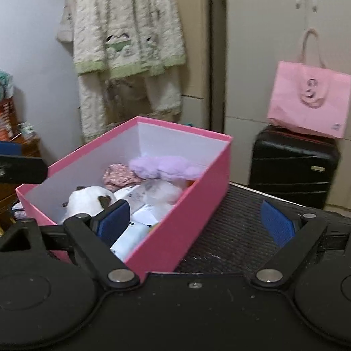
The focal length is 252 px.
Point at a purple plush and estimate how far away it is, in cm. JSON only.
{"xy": [165, 166], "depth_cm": 38.1}
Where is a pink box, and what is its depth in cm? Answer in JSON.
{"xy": [198, 183], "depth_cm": 31.4}
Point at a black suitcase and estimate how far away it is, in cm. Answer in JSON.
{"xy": [293, 166], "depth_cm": 91.6}
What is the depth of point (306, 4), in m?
0.826
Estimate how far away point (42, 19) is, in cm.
115.8
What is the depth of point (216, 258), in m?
0.328
